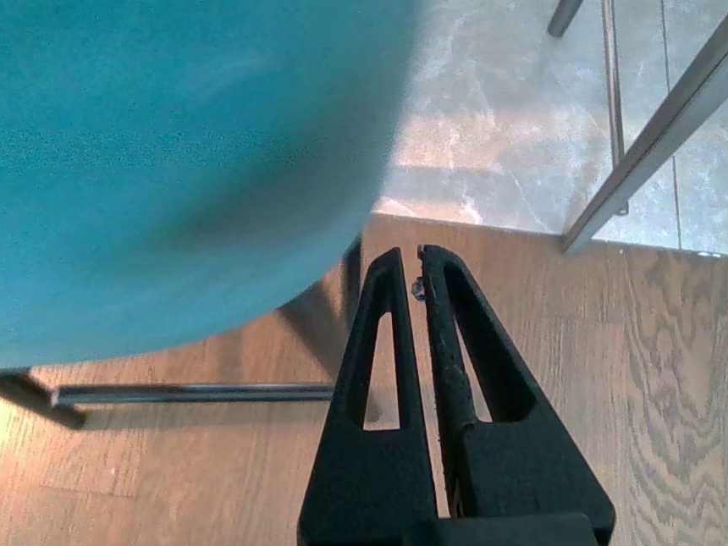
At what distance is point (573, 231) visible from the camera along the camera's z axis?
78.9 centimetres

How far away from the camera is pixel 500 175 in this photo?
34.56 inches

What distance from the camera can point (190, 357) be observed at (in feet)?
2.570

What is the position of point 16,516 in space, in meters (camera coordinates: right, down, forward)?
(-0.452, 0.317, 0.706)

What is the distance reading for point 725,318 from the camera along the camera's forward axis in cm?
80.1

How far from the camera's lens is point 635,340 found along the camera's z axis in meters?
0.790

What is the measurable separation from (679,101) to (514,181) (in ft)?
1.187

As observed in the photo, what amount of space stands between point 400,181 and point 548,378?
1.232 ft

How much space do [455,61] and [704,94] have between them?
0.524m

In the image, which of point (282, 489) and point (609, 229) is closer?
point (282, 489)

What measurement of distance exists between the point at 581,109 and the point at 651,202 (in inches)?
7.77

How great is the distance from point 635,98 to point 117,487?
1.010m

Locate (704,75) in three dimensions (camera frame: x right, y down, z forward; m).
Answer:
(0.306, -0.177, 0.482)

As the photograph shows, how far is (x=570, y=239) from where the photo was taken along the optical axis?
804 mm

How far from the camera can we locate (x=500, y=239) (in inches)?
33.12

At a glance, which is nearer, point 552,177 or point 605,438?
point 605,438

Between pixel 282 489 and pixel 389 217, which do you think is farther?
pixel 389 217

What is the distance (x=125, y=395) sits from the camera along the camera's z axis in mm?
646

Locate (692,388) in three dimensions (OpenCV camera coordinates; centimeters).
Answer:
(47.0, 16.6, 76.7)

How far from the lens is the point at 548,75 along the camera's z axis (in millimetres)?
945

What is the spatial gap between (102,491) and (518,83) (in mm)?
896
